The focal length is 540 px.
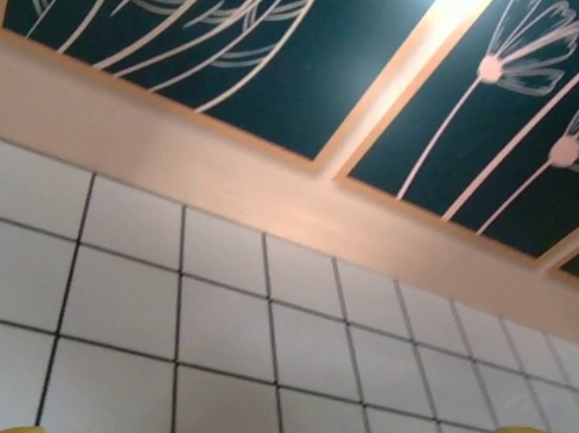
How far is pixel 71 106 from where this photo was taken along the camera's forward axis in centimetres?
49.4

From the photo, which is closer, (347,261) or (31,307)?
(31,307)

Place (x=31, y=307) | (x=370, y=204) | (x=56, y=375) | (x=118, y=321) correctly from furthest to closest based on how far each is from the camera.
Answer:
1. (x=370, y=204)
2. (x=118, y=321)
3. (x=31, y=307)
4. (x=56, y=375)

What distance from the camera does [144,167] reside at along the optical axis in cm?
54.9

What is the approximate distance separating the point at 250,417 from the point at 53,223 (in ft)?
0.809

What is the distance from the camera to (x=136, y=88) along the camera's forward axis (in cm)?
49.0

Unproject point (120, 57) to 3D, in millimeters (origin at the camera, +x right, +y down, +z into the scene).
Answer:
(-147, -138, 470)

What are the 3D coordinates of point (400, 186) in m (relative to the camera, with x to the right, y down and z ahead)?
(0.121, -0.032, 0.603)

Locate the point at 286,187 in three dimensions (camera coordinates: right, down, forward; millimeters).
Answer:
(-4, -30, 587)

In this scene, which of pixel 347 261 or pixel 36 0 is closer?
pixel 36 0

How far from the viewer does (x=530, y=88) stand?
0.535 metres

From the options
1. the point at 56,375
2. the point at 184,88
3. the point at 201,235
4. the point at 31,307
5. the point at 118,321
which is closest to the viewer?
the point at 56,375

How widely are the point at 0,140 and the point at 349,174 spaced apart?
351 millimetres

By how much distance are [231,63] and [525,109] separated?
0.960 feet

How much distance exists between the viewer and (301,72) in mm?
498

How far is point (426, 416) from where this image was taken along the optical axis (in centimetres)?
56.6

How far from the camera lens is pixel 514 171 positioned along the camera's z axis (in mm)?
605

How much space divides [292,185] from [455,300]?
323 millimetres

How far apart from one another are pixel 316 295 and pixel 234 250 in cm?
10.6

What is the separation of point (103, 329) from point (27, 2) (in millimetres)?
270

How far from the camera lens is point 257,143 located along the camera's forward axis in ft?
1.788

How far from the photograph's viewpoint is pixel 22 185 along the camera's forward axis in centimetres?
48.4
